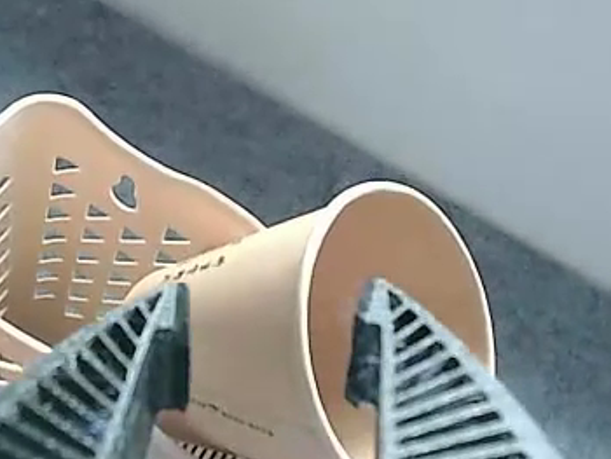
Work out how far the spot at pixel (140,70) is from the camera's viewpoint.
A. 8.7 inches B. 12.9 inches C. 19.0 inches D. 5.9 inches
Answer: C
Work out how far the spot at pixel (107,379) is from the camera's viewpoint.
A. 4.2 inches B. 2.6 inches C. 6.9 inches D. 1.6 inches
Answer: A
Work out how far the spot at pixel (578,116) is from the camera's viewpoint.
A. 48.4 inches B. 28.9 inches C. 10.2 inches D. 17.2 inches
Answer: D
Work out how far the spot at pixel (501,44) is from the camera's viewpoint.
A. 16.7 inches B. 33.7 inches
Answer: A
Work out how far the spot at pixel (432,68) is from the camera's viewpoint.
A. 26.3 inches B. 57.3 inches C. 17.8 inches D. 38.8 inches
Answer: C
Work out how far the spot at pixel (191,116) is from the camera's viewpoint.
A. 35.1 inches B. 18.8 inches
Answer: B
